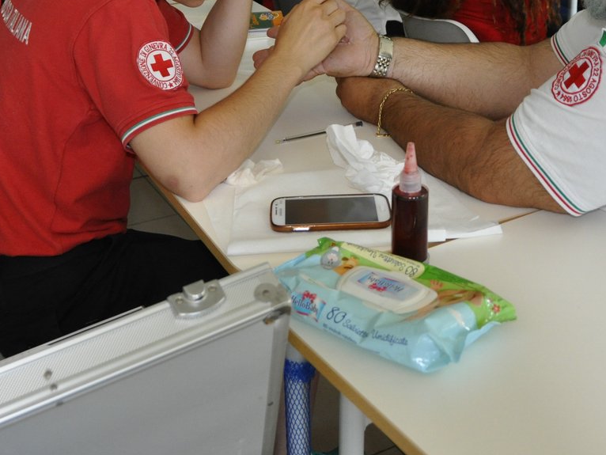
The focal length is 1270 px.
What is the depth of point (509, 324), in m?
1.328
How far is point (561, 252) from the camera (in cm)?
145.7
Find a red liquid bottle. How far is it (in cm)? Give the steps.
Location: (410, 212)
Opposite edges: (409, 143), (411, 259)
Span in the image = sqrt((411 - 409)**2 + (259 - 143)**2) = 116 px
Actual span ~ 12.9 cm
Depth = focal length * actual span / span in the image = 1270 * 12.9 / 116 = 141.2 cm
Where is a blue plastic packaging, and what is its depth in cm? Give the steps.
Location: (379, 324)
Opposite edges: (275, 273), (513, 318)
Span in the image = sqrt((513 - 275)**2 + (318 - 273)**2) = 242 px
Actual span ~ 24.6 cm
Depth = focal length * actual span / span in the image = 1270 * 24.6 / 242 = 129.1 cm
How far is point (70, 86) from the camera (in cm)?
155.1
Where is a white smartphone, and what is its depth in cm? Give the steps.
Location: (329, 212)
Opposite edges: (271, 214), (388, 210)
Span in the image = sqrt((388 - 271)**2 + (214 - 210)**2) = 117 px
Actual span ~ 14.0 cm
Depth = focal length * actual span / span in the image = 1270 * 14.0 / 117 = 152.0 cm
